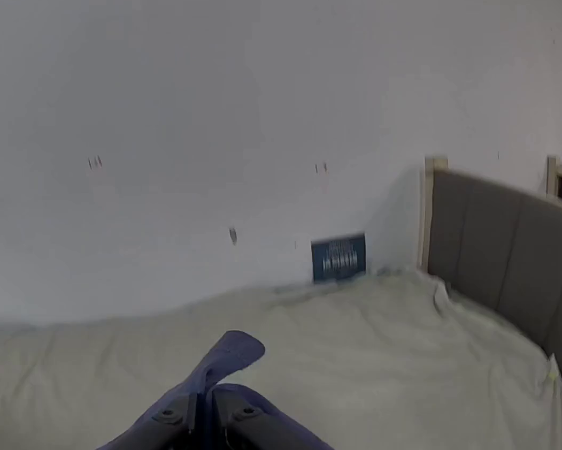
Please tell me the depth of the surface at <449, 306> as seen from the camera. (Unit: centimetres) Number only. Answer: 63.8
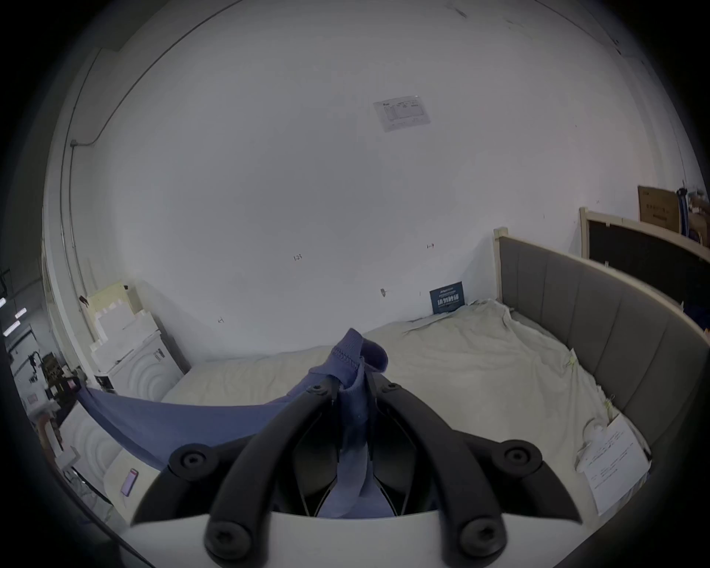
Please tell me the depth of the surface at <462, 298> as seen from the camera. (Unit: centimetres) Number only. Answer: 100.3
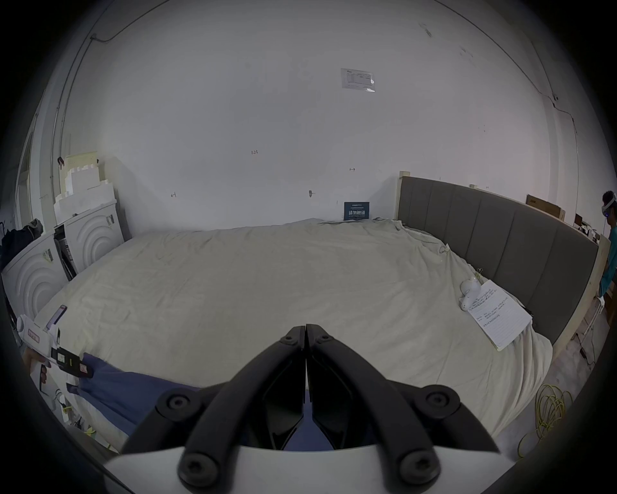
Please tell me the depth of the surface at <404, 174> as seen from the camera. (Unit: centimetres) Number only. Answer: 102.3
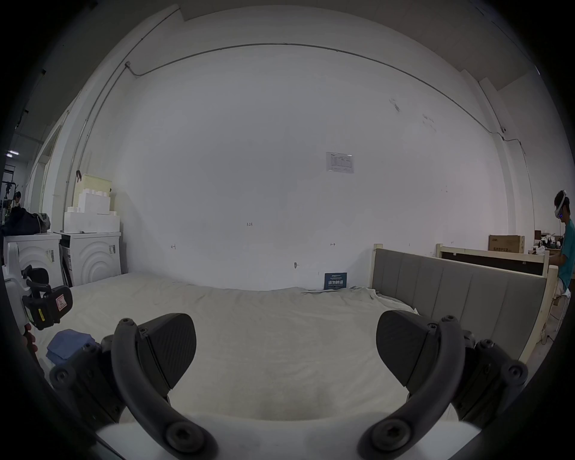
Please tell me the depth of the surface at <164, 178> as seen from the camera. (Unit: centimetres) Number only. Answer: 117.8
